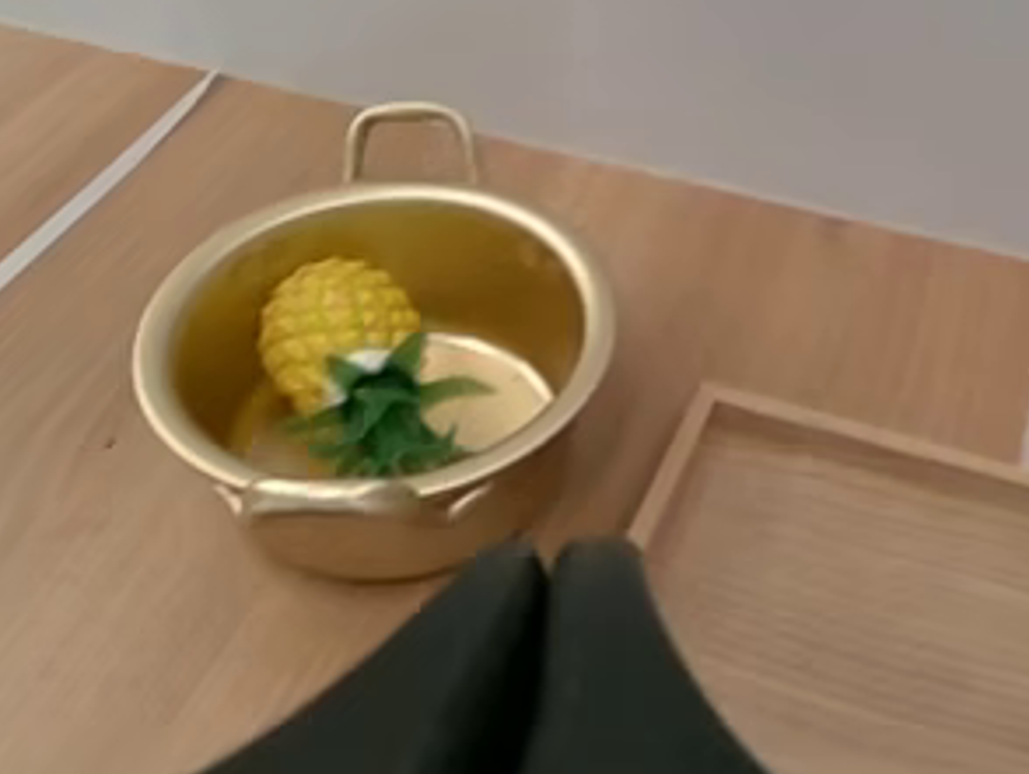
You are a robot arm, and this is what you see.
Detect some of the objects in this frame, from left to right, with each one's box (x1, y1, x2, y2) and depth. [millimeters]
- gold metal pot: [133, 105, 616, 581]; 539 mm
- yellow toy pineapple: [259, 259, 420, 413]; 508 mm

